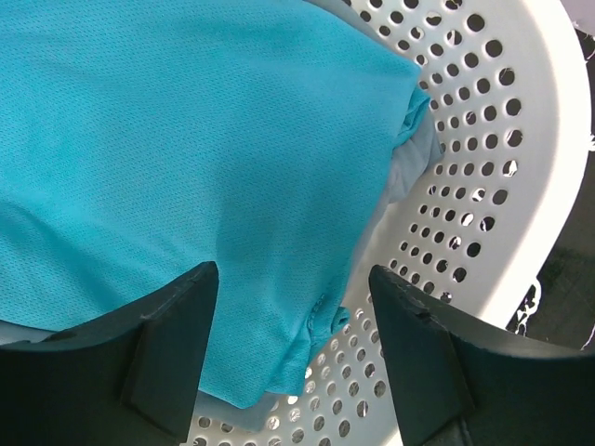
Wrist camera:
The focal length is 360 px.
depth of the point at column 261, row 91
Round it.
~15 cm
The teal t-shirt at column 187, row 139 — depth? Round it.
~15 cm
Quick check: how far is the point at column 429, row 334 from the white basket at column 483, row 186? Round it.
~9 cm
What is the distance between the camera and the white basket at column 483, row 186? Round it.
~15 cm
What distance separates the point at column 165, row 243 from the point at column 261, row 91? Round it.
~8 cm
